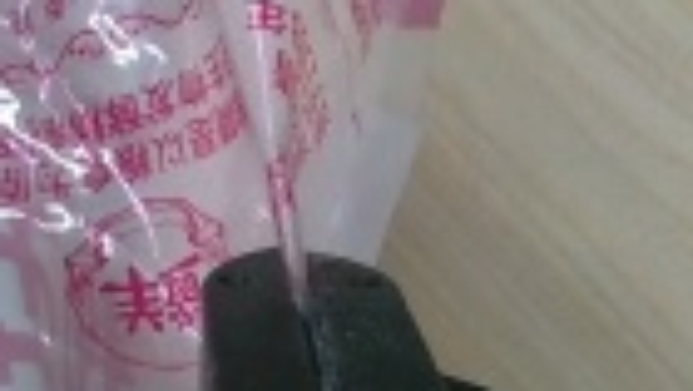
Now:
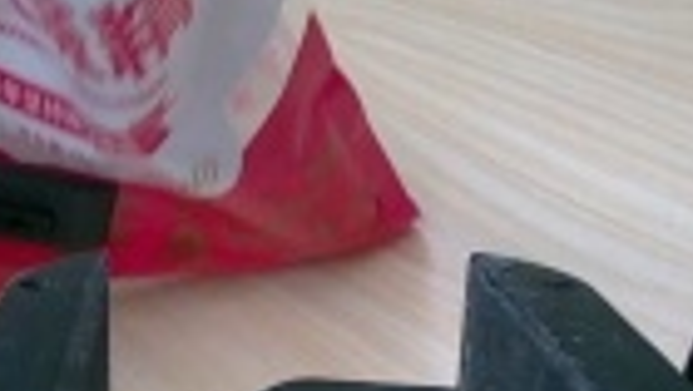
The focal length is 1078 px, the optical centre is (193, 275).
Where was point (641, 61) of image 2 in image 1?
out of view
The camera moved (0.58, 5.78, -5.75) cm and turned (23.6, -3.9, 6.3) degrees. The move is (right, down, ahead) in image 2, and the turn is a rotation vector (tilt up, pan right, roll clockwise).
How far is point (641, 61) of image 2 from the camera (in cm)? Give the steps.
Same point in image 1: out of view, so can't triangulate
Estimated depth ~ 34.9 cm
